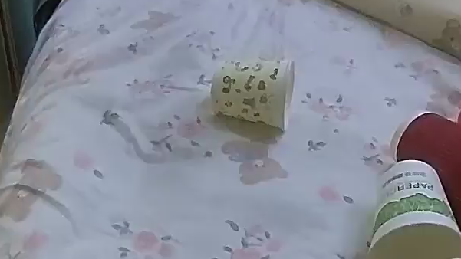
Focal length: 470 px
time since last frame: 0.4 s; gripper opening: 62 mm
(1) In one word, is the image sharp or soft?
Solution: Soft
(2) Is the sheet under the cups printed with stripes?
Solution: No, the sheet is printed with a floral pattern.
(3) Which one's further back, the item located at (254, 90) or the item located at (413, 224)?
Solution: item located at (254, 90)
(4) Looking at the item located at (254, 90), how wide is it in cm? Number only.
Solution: 7.6
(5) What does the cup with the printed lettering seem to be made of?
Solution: Paper
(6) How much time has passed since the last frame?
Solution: 0.4 s
